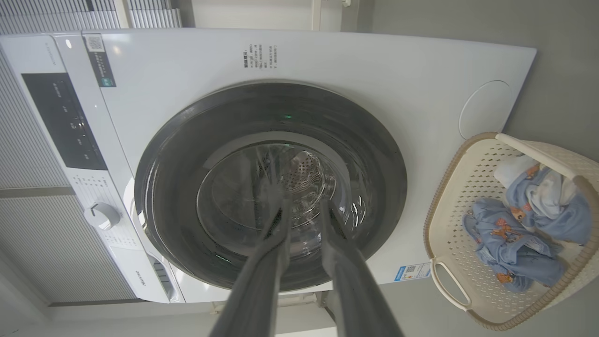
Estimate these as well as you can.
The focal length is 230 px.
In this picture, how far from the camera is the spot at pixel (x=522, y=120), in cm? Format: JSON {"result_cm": 41.6}
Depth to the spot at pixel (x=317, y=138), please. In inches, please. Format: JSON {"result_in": 14.4}
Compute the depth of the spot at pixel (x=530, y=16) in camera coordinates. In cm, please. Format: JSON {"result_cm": 38.3}
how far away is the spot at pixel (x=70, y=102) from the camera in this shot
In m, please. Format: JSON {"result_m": 0.333}
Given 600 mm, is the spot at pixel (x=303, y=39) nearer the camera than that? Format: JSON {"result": true}
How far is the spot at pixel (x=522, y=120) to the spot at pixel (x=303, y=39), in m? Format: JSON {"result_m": 0.434}
